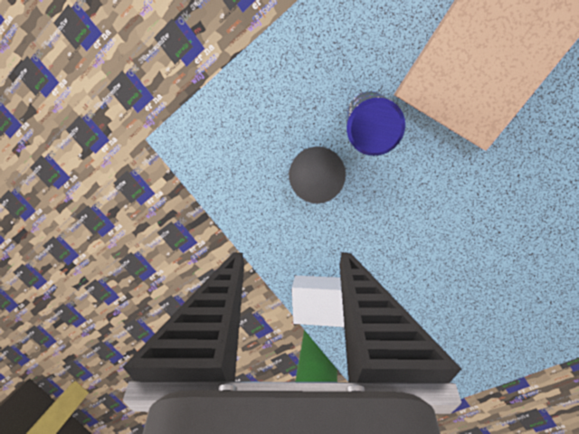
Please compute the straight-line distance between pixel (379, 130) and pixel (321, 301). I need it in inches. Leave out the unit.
11.2

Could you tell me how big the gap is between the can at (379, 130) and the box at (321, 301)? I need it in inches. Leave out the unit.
8.4

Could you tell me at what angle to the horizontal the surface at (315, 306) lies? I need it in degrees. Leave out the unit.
0

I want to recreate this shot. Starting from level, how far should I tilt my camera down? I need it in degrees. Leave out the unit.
66

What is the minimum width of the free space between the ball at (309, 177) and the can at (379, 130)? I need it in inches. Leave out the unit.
1.2

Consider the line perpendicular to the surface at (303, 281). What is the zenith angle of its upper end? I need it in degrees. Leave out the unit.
90

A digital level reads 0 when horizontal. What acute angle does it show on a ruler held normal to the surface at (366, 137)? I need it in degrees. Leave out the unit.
90

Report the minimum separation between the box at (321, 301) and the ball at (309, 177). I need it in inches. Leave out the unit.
5.3

